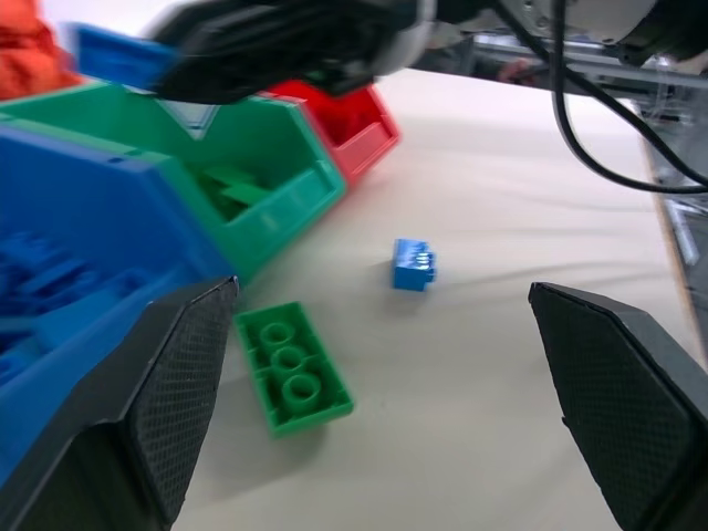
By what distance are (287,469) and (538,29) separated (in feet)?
0.785

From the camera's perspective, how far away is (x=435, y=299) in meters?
0.244

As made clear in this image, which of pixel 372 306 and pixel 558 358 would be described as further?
pixel 372 306

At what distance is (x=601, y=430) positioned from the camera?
74 millimetres

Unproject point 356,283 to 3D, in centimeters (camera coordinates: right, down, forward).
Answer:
(0.2, 1.0, 25.2)

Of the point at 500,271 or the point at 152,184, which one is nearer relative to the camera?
the point at 152,184

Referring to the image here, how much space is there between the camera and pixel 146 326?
0.229ft

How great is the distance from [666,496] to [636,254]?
0.282 m

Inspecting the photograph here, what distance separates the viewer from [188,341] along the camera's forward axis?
0.073 meters

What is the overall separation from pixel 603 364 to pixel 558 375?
0.054ft

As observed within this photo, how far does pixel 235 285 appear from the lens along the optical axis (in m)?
0.096

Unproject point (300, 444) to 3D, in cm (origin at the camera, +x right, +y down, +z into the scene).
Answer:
(-2.1, 6.9, 16.8)

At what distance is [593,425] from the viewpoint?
7.6 centimetres

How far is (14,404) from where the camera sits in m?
0.122

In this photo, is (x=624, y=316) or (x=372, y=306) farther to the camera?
(x=372, y=306)

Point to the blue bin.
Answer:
(66, 211)

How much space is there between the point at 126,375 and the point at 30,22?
0.590 m

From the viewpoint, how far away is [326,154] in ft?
0.922
